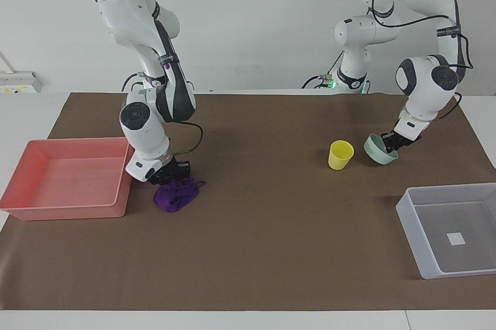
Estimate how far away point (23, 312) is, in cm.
76.7
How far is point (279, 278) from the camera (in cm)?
82.8
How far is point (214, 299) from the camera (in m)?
0.791
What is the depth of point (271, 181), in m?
1.009
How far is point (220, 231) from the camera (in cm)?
90.1
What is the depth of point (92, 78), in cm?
190.6
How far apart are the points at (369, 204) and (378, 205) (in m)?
0.027
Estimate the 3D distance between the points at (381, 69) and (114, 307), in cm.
190.7
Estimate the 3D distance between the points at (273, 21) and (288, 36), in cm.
13.7
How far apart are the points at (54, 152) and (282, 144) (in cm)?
77.1
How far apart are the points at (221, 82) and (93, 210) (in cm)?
130.9
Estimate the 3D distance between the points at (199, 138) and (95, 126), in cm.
39.6
